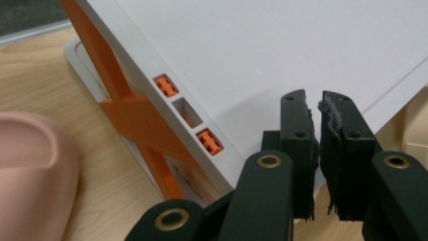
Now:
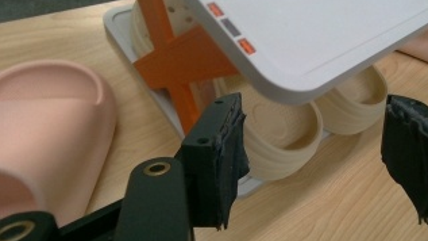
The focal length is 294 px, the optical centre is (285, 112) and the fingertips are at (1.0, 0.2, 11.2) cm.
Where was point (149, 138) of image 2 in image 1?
[120, 193]
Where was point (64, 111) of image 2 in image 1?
[5, 184]
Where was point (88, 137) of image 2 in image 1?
[38, 210]
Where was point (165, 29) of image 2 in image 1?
[119, 85]
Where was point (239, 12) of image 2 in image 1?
[202, 84]
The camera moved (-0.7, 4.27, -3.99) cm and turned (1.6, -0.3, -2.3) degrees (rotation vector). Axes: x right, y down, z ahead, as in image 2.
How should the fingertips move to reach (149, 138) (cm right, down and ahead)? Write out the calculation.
In image 1: (120, 193)
Lens distortion: small
With the camera's turn undone = (120, 193) rotated by (-1.6, 0.3, 2.3) degrees = (117, 195)
Disparity in y = 195 − 138 = 57 px
Pixels from centre = 195 − 112 = 83 px
Depth = (focal length × move down − pixels from centre × move ahead) ÷ disparity = (294 × 4.27 − 83 × (-3.99)) ÷ 57 = (1255.38 − (-331.17)) ÷ 57 = 1586.55 ÷ 57 = 27.8 cm
Right of the camera = (x − centre x) × depth ÷ focal length = (149 − 285) × 27.8 ÷ 294 = -12.9 cm
Down from the camera = (y − centre y) × depth ÷ focal length = (138 − 112) × 27.8 ÷ 294 = 2.5 cm
Offset = (right, down, depth) − fingertips = (-12.9, 2.5, 27.8) − (1.0, 0.2, 11.2) = (-13.9, 2.3, 16.6) cm
Would the fingertips close on that exact spot? no
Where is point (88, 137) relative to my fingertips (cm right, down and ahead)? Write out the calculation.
In image 1: (38, 210)
Lens distortion: small
With the camera's turn undone = (38, 210) rotated by (-1.6, 0.3, 2.3) degrees = (34, 209)
Disparity in y = 209 − 137 = 72 px
Pixels from centre = 209 − 112 = 97 px
Depth = (focal length × move down − pixels from centre × move ahead) ÷ disparity = (294 × 4.27 − 97 × (-3.99)) ÷ 72 = (1255.38 − (-387.03)) ÷ 72 = 1642.41 ÷ 72 = 22.8 cm
Right of the camera ≈ -15.4 cm
Down from the camera ≈ 2.0 cm
Offset = (right, down, depth) − fingertips = (-15.4, 2.0, 22.8) − (1.0, 0.2, 11.2) = (-16.4, 1.8, 11.6) cm
Would the fingertips close on that exact spot? no
